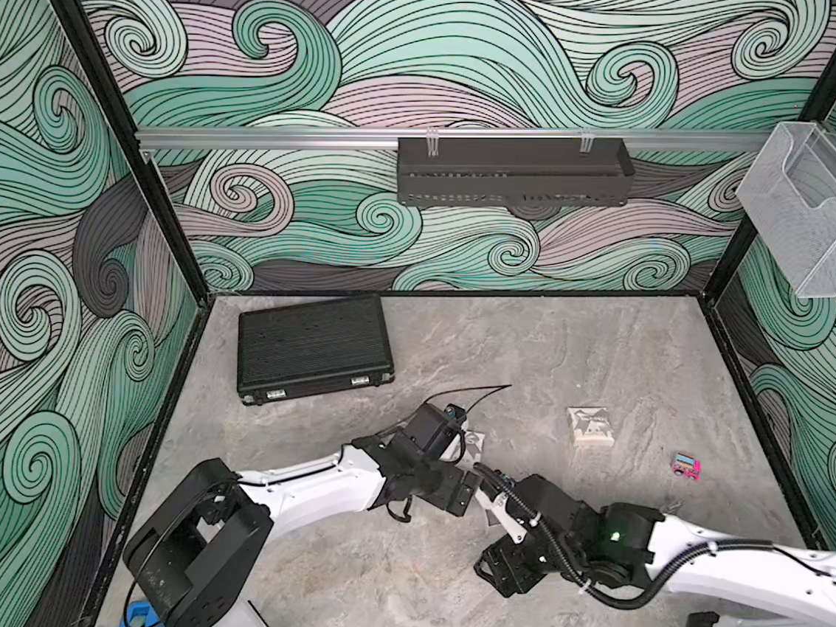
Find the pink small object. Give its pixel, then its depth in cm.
(682, 464), 93.0 cm
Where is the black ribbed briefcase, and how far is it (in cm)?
(331, 345), 104.7 cm
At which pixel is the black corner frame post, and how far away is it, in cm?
(194, 273), 120.4 cm
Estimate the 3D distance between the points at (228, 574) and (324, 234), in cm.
84.3
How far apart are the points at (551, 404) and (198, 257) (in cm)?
83.2
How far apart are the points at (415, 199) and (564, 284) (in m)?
0.422
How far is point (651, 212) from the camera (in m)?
1.120
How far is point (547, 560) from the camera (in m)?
0.651
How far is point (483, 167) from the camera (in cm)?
97.0
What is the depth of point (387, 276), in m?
1.235
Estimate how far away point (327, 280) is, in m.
1.240
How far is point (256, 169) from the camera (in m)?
1.047
